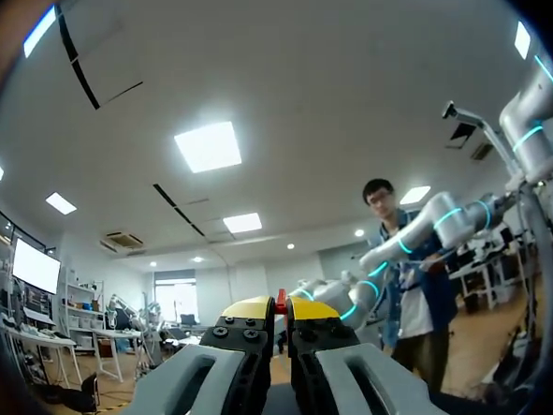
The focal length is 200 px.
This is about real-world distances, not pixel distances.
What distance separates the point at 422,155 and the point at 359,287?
3.06 meters

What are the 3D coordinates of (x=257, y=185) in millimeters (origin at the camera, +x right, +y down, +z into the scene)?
(-249, -286, 2625)

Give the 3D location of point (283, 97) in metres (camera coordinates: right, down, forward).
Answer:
(0.059, -0.966, 1.559)

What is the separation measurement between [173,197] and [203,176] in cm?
61.3

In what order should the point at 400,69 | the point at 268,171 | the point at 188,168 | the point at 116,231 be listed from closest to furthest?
the point at 400,69, the point at 188,168, the point at 268,171, the point at 116,231

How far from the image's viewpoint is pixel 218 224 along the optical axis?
3.37 m

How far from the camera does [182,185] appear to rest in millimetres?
2308

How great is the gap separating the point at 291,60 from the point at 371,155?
173.1cm

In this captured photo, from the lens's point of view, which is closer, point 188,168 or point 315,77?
point 315,77

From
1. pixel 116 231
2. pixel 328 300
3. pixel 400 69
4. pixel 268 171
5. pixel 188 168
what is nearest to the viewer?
pixel 328 300

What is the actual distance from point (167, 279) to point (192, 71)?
5616 millimetres

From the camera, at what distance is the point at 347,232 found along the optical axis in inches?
183.77

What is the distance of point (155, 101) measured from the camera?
1272mm

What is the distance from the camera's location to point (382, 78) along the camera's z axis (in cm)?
137.1

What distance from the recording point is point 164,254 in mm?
3847

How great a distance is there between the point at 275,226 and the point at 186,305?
3644 mm

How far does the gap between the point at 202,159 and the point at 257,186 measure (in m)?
0.91

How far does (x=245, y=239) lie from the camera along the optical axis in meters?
4.01

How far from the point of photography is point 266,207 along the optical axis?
314.9cm

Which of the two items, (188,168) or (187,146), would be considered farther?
(188,168)

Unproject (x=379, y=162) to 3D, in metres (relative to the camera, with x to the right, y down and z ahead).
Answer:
(1.499, -0.667, 2.574)

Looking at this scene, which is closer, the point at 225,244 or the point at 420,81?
the point at 420,81

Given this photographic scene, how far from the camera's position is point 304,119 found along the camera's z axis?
5.911 feet
